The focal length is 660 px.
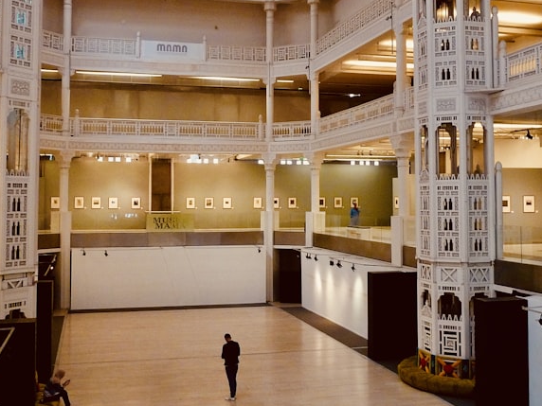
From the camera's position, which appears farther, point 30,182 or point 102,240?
point 102,240

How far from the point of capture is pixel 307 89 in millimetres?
34206

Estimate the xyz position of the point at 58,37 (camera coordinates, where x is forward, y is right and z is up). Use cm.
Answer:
(2825, -924, 721)

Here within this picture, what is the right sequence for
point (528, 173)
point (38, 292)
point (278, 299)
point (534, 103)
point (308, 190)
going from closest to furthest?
1. point (534, 103)
2. point (38, 292)
3. point (528, 173)
4. point (278, 299)
5. point (308, 190)

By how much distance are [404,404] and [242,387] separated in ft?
13.2

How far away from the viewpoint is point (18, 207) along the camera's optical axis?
17158 mm

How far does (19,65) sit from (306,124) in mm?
15011

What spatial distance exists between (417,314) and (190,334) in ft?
27.4

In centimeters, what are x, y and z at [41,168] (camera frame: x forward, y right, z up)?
(3347, -1165, 175)

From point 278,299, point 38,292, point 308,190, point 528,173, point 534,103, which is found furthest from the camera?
point 308,190

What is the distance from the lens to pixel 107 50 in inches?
1157

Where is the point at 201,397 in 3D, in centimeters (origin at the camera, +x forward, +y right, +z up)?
(1602, -165, -460)

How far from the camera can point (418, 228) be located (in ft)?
58.6

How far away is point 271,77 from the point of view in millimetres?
30397

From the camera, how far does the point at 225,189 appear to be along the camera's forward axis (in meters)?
35.0

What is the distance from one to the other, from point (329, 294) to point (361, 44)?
966 cm

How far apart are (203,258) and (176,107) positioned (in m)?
8.67

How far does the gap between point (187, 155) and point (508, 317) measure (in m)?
19.5

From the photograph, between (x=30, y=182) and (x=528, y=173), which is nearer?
(x=30, y=182)

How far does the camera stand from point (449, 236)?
17.0 meters

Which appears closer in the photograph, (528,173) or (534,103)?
(534,103)

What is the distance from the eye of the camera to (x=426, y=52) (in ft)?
56.8

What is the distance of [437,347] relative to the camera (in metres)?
16.9
